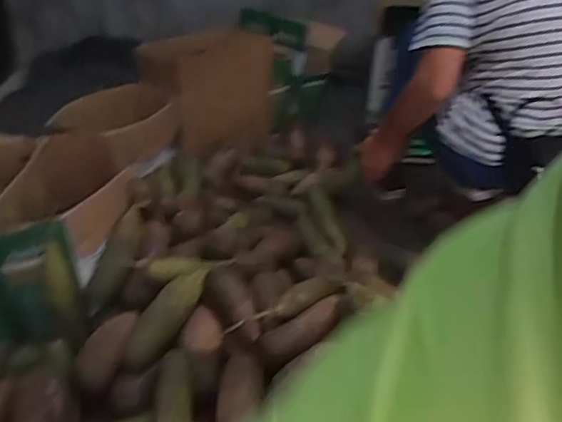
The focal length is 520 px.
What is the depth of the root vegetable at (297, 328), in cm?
86.4
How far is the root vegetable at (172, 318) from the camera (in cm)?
83.4
